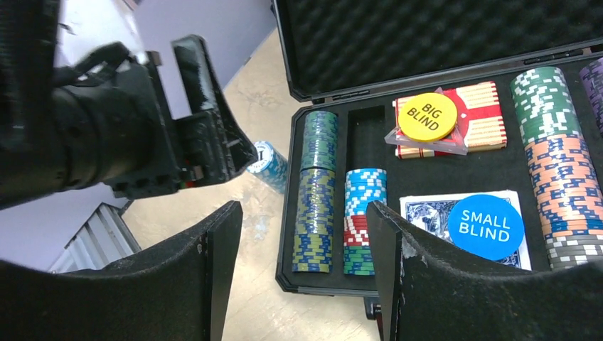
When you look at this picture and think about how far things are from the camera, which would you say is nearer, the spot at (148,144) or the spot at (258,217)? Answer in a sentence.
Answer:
Between the spot at (258,217) and the spot at (148,144), the nearer to the camera turns out to be the spot at (148,144).
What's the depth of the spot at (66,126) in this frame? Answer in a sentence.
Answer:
Measured from the camera, the spot at (66,126) is 149 mm away.
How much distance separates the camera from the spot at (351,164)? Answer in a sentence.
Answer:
The distance from the camera to the spot at (351,164) is 330 mm.
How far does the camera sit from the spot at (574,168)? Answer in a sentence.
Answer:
The image puts the spot at (574,168) at a depth of 222 mm.
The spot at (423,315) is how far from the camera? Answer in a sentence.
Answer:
The depth of the spot at (423,315) is 78 mm.
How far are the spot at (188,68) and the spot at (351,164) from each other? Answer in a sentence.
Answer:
The vector from the spot at (188,68) to the spot at (351,164) has a length of 187 mm.
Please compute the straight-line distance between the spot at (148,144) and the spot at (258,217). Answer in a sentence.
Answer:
The segment joining the spot at (148,144) and the spot at (258,217) has a length of 220 mm.
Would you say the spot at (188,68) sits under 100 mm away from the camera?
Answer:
No
